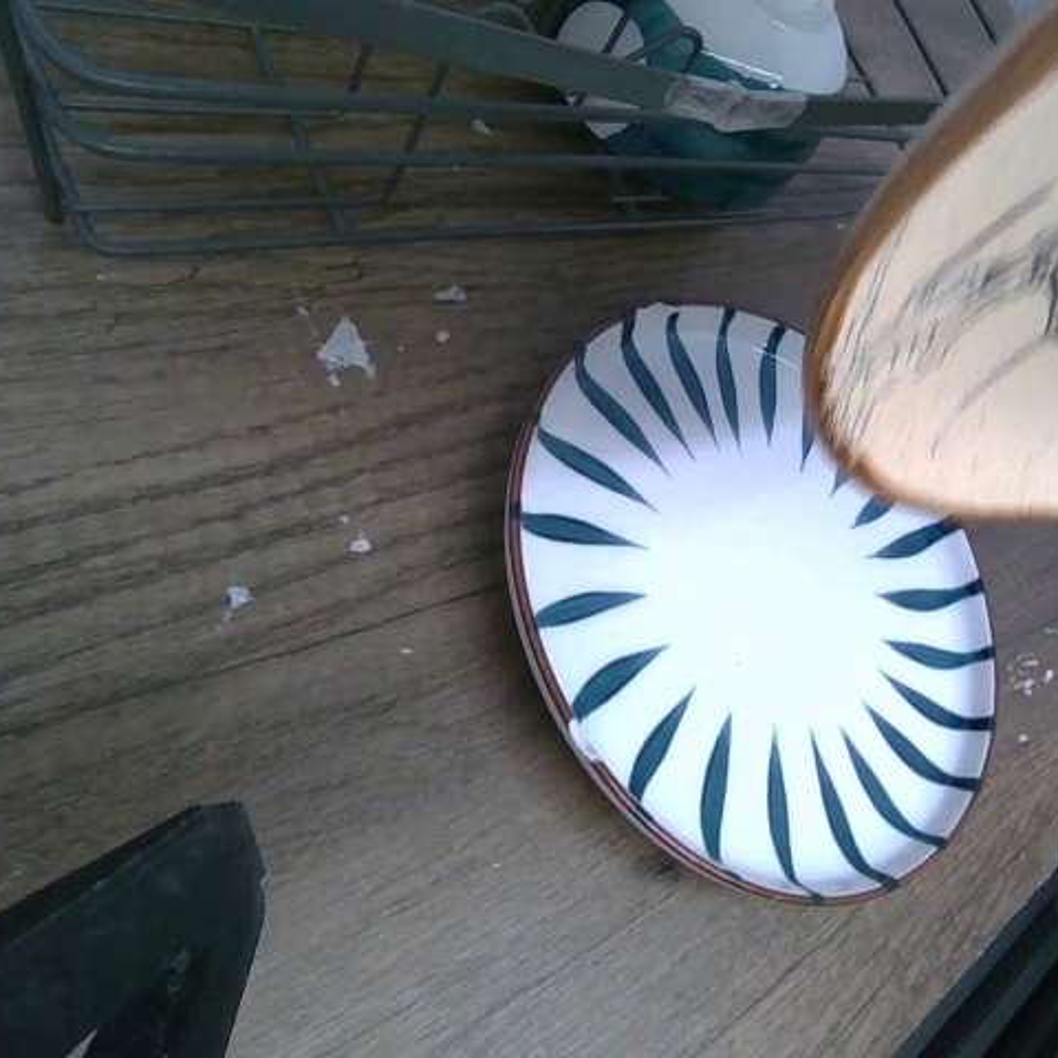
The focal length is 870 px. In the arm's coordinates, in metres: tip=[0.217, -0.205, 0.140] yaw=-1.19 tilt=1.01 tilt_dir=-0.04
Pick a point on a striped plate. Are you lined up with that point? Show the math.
Striped plate: pixel (759, 640)
Spot straight below the gripper: (341, 901)
Gap right in the image ≈ 0.120 m
Gap up in the image ≈ 0.081 m
Image right, in the arm's axes = (cos(yaw), sin(yaw)) = (cos(-1.19), sin(-1.19)) = (0.372, -0.928)
Image up, in the arm's axes = (-sin(yaw), cos(yaw)) = (0.928, 0.372)
Move = gap right × image right + gap up × image up = 0.120 × (0.372, -0.928) + 0.081 × (0.928, 0.372) = (0.120, -0.081) m
Goal = tip + move = (0.217, -0.205) + (0.120, -0.081) = (0.337, -0.286) m
Length of the move = √(0.120² + (-0.081)²) = 0.145 m
Lined up (within 0.02 m)? 0.145 ≥ 0.02, so no
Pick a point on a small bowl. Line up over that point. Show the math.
Small bowl: pixel (763, 45)
Spot straight below the gripper: (341, 901)
Gap right in the image ≈ 0.075 m
Gap up in the image ≈ 0.254 m
Image right, in the arm's axes = (cos(yaw), sin(yaw)) = (cos(-1.19), sin(-1.19)) = (0.372, -0.928)
Image up, in the arm's axes = (-sin(yaw), cos(yaw)) = (0.928, 0.372)
Move = gap right × image right + gap up × image up = 0.075 × (0.372, -0.928) + 0.254 × (0.928, 0.372) = (0.264, 0.025) m
Goal = tip + move = (0.217, -0.205) + (0.264, 0.025) = (0.481, -0.180) m
Length of the move = √(0.264² + 0.025²) = 0.265 m
Lined up to begin with (within 0.02 m)? 0.265 ≥ 0.02, so no
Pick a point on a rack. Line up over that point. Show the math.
Rack: pixel (195, 126)
Spot straight below the gripper: (341, 901)
Gap right in the image ≈ -0.073 m
Gap up in the image ≈ 0.198 m
Image right, in the arm's axes = (cos(yaw), sin(yaw)) = (cos(-1.19), sin(-1.19)) = (0.372, -0.928)
Image up, in the arm's axes = (-sin(yaw), cos(yaw)) = (0.928, 0.372)
Move = gap right × image right + gap up × image up = -0.073 × (0.372, -0.928) + 0.198 × (0.928, 0.372) = (0.157, 0.141) m
Goal = tip + move = (0.217, -0.205) + (0.157, 0.141) = (0.374, -0.064) m
Length of the move = √(0.157² + 0.141²) = 0.211 m
Lined up to begin with (within 0.02 m)? 0.211 ≥ 0.02, so no
